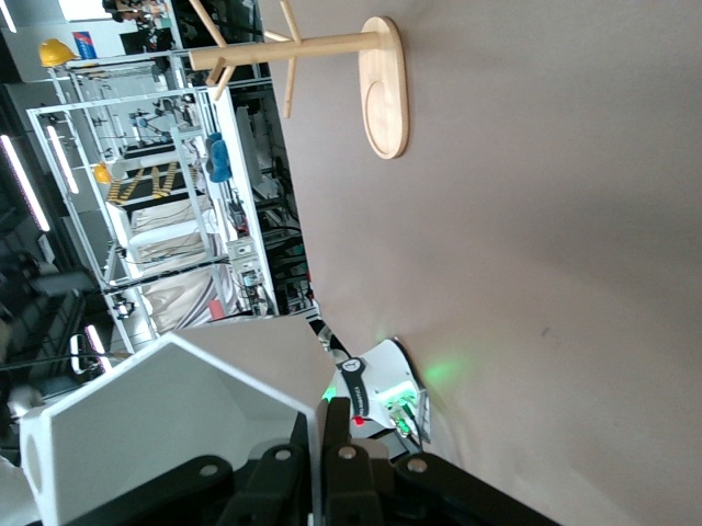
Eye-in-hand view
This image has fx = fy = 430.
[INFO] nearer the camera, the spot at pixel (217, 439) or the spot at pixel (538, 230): the spot at pixel (217, 439)
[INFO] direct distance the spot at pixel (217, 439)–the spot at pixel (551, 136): 16.6 in
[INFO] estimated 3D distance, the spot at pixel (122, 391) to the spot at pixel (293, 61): 24.5 in
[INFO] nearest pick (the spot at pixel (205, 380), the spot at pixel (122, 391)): the spot at pixel (122, 391)
